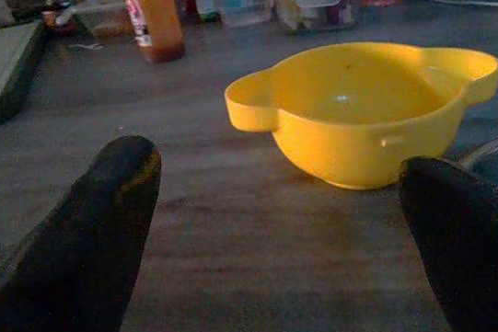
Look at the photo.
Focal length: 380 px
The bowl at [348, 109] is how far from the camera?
roughly 238 mm
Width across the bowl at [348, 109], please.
roughly 111 mm
